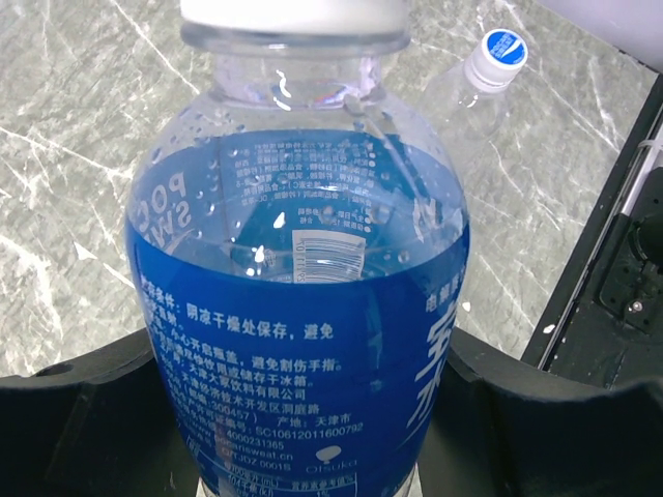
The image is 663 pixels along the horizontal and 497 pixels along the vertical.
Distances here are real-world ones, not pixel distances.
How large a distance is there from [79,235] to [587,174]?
1.852 feet

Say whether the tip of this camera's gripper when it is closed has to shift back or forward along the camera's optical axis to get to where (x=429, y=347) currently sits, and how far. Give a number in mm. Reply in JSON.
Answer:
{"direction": "back", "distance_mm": 84}

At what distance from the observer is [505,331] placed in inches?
16.23

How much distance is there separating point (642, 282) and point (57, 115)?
2.143 feet

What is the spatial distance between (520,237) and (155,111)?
424mm

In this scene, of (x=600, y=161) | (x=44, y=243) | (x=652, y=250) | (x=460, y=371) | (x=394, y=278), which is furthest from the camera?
(x=600, y=161)

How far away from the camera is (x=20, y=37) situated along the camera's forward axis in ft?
1.476

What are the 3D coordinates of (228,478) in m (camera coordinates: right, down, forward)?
(-0.021, 0.047, 0.082)

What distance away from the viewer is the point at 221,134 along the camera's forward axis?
0.065m

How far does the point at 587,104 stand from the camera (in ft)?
1.663

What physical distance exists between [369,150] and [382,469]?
0.175 ft

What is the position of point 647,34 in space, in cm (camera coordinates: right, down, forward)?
(43.2, -29.4, 54.7)

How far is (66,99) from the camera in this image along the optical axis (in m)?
0.435

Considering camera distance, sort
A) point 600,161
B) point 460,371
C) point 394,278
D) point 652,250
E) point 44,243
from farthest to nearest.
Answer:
point 600,161, point 652,250, point 44,243, point 460,371, point 394,278

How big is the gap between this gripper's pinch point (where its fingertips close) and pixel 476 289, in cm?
31.6

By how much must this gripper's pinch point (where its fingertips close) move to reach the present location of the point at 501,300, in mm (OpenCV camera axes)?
(185, 34, 272)

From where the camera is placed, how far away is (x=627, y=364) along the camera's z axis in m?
0.412

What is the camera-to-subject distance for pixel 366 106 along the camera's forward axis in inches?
2.64

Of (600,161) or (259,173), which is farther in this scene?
(600,161)

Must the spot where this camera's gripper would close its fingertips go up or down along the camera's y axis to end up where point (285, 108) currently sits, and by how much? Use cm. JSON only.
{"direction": "up", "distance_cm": 4.1}

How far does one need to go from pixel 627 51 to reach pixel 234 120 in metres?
0.687

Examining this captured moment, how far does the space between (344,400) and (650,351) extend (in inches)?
19.44

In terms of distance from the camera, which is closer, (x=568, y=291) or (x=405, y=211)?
(x=405, y=211)

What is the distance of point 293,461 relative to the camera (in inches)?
2.70

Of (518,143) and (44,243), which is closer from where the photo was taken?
(44,243)

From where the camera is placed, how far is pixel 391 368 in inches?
2.44

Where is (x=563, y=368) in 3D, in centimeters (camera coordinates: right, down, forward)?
(23.6, 11.8, 40.7)
